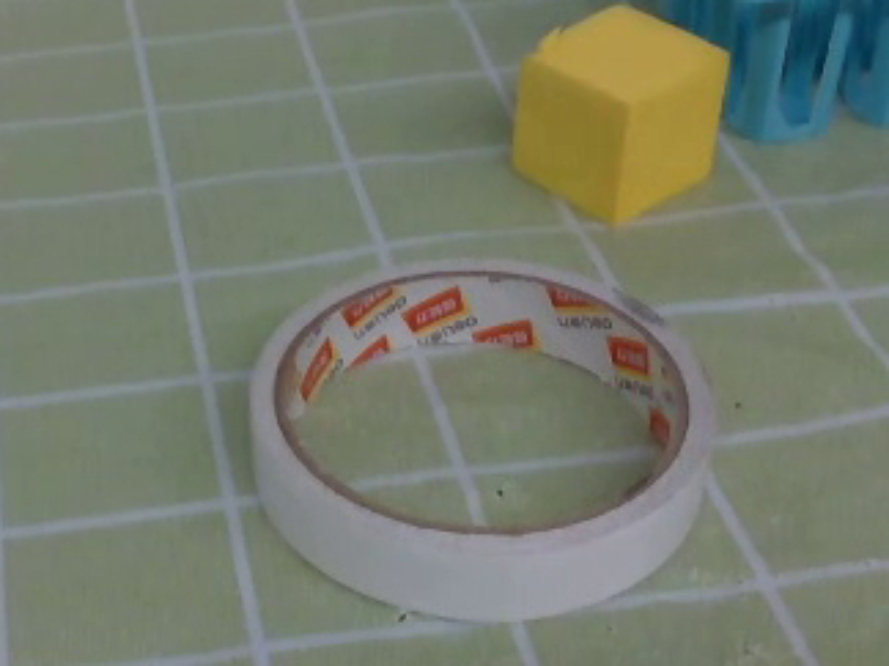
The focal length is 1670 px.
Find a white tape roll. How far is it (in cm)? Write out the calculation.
Location: (454, 571)
Edges: (253, 441), (712, 441)
Apparent size = 712 − 253 = 459 px
Actual size ≈ 9.5 cm
Distance = focal length × actual size ÷ apparent size = 1670 × 9.5 ÷ 459 = 34.6 cm
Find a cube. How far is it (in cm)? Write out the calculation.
Location: (618, 91)
Edges: (523, 66), (712, 160)
Apparent size = √((712 − 523)² + (160 − 66)²) = 211 px
Actual size ≈ 5.8 cm
Distance = focal length × actual size ÷ apparent size = 1670 × 5.8 ÷ 211 = 45.9 cm
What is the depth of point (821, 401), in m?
0.383
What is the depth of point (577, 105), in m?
0.434
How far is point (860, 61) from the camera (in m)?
0.470
